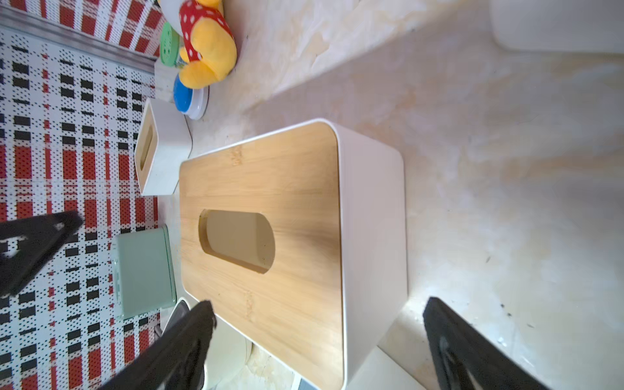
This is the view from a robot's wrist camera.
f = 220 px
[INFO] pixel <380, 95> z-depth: 7.5 in
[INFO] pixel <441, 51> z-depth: 6.3 in
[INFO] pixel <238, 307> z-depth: 6.3 in
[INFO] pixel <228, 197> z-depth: 6.6 in
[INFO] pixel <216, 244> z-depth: 7.8 in
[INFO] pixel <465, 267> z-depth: 5.9 in
